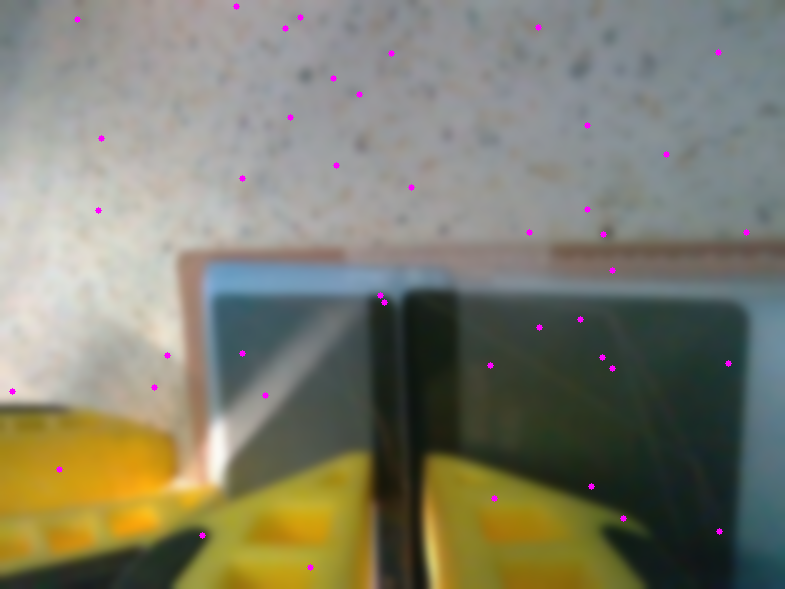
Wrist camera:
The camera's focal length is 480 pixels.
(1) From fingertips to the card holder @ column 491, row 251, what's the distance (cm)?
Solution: About 4.7 cm.
